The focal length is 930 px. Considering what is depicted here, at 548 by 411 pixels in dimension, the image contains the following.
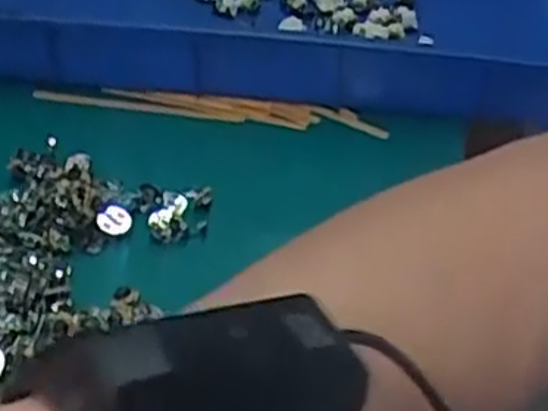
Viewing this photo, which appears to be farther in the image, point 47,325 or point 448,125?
point 448,125

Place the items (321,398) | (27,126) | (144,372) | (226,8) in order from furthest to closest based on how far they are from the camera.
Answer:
1. (226,8)
2. (27,126)
3. (321,398)
4. (144,372)

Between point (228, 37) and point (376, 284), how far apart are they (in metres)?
0.23

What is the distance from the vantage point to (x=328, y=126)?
1.697ft

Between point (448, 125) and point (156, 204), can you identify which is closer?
point (156, 204)

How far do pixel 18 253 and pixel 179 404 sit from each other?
0.24 metres

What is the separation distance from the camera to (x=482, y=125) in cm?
52.5

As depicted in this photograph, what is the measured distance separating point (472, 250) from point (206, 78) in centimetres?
24.8

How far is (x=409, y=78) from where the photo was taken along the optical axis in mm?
501

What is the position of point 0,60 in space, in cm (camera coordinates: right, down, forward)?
(-15.4, -8.2, 51.6)

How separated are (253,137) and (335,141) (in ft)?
0.15

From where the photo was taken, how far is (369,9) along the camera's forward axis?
0.59m

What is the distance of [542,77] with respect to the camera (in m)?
0.50

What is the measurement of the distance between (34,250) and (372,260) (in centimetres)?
17.6

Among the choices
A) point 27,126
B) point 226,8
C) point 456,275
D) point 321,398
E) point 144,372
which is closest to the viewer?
point 144,372

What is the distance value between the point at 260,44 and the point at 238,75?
2.5 cm

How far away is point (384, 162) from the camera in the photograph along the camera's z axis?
518mm

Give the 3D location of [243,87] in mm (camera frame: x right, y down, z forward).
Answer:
(-17, -67, 518)

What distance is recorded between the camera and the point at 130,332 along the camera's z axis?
184 mm

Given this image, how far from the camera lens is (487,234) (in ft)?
1.03

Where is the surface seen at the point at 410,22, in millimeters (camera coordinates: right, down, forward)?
(88, -117, 594)

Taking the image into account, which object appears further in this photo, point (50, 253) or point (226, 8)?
point (226, 8)

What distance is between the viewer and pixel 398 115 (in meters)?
0.52
